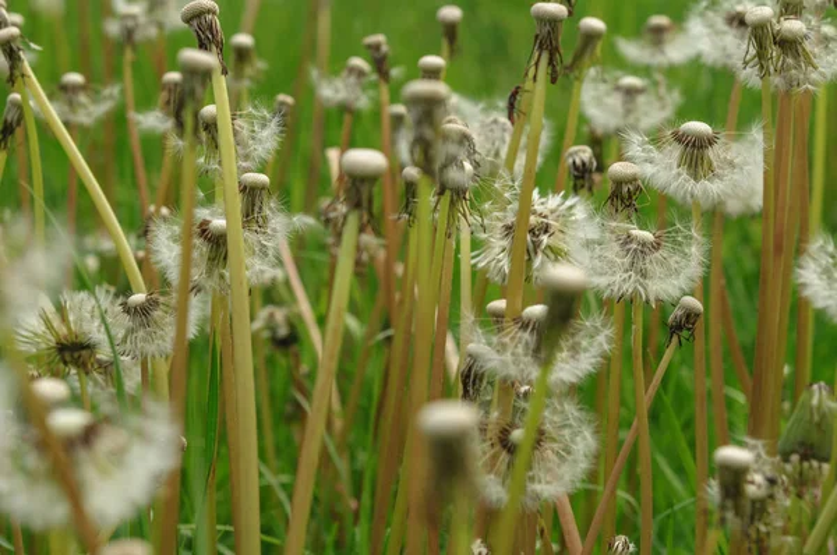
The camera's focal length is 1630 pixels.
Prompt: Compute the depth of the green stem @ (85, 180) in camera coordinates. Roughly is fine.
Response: Roughly 49 cm

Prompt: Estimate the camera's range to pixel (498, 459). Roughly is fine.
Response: Roughly 45 cm

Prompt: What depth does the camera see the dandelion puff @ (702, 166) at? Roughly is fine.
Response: Roughly 51 cm

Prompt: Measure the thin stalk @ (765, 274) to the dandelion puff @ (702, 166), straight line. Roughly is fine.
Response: Roughly 4 cm

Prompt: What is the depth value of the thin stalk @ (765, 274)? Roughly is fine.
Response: Roughly 53 cm

